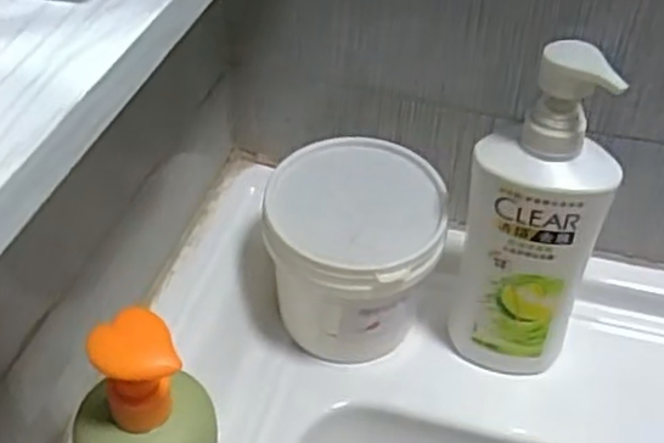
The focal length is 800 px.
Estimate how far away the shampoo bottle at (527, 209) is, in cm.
51.9
